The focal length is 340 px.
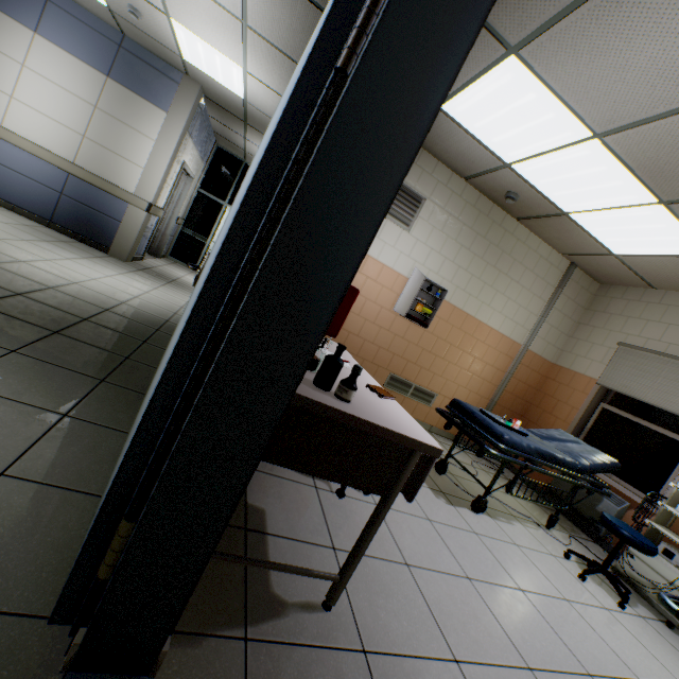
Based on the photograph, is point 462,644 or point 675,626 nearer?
point 462,644

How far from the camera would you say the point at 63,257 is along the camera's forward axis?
14.7ft

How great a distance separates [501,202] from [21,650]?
17.6 feet

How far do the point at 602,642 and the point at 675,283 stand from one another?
422cm

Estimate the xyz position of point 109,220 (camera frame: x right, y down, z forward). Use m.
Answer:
(-3.98, -2.07, 5.88)

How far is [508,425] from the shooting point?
3.32 m

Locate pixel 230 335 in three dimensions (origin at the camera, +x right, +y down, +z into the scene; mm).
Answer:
(-247, -8, 771)

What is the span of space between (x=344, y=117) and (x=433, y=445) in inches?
45.0

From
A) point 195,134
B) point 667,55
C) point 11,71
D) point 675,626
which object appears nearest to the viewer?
point 667,55

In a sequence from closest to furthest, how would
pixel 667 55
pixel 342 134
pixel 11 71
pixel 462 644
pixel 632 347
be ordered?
pixel 342 134, pixel 462 644, pixel 667 55, pixel 632 347, pixel 11 71

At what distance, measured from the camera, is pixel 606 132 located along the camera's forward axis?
2.66 metres

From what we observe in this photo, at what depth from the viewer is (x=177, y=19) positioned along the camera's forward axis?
4148 mm

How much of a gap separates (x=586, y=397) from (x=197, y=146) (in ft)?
28.3

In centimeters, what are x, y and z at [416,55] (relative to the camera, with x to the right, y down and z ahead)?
(16, -61, 73)

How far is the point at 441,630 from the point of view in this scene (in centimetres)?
165

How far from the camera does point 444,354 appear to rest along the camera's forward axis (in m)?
5.02

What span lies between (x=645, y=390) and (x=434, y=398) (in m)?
2.57

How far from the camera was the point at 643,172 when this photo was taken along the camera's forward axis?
2.84 m

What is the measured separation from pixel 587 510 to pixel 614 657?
7.98ft

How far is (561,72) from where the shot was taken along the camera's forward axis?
2.36m

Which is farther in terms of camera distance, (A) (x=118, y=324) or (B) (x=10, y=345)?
(A) (x=118, y=324)

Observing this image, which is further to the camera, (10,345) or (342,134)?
(10,345)

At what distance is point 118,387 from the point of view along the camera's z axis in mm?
2254
